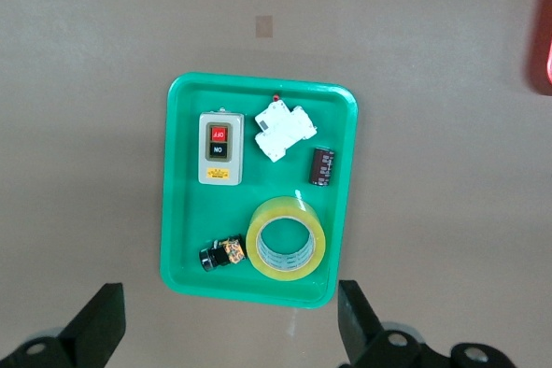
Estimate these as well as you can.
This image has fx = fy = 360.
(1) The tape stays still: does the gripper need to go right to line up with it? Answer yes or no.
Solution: Yes.
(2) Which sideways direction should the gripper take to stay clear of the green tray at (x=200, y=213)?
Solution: Right.
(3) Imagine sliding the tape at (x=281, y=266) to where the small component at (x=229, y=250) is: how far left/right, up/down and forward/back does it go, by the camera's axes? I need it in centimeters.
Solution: 7.6 centimeters to the left, 1.9 centimeters up and 1.5 centimeters forward.
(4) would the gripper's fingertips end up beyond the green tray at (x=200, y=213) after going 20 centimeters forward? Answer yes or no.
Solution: No.
